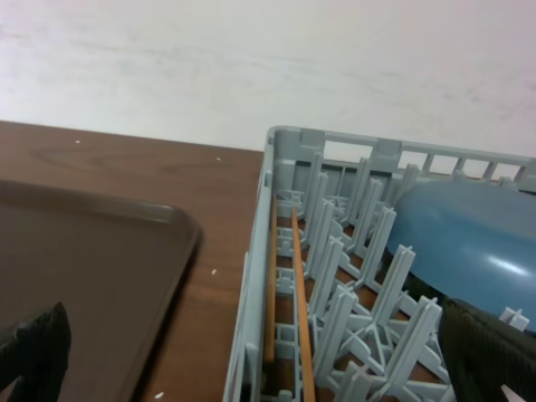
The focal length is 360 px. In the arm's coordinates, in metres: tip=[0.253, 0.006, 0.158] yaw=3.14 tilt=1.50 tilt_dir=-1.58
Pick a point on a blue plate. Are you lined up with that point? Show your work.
Blue plate: pixel (516, 255)
Going straight down, the gripper lands: below the image
Error right in the image ≈ 0.186 m
Error up in the image ≈ 0.135 m
Image right, in the arm's axes = (cos(yaw), sin(yaw)) = (cos(3.14), sin(3.14)) = (-1.000, 0.002)
Image up, in the arm's axes = (-sin(yaw), cos(yaw)) = (-0.002, -1.000)
Move = error right × image right + error up × image up = 0.186 × (-1.000, 0.002) + 0.135 × (-0.002, -1.000) = (-0.186, -0.135) m
Target = tip + move = (0.253, 0.006) + (-0.186, -0.135) = (0.067, -0.129) m
Distance to move = √((-0.186)² + (-0.135)²) = 0.230 m
Lined up (within 0.02 m)? 0.230 ≥ 0.02, so no
